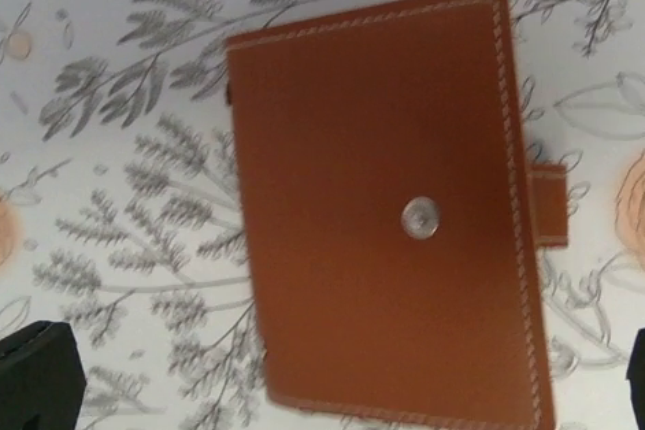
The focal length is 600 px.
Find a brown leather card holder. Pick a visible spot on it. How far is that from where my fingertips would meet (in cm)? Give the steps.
Where the fingertips would meet: pixel (357, 355), depth ≈ 9.5 cm
Brown leather card holder: pixel (401, 207), depth ≈ 14.4 cm
Ahead = object depth - fingertip depth = 14.4 - 9.5 = 4.9 cm
Right of the fingertips ≈ 1.2 cm
Down from the fingertips ≈ -1.8 cm
Straight-line distance = sqrt(ahead^2 + right^2 + down^2) = sqrt(4.9^2 + 1.2^2 + (-1.8)^2) = 5.4 cm
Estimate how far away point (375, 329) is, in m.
0.151
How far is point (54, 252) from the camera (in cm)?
19.4
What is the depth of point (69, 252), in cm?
19.3
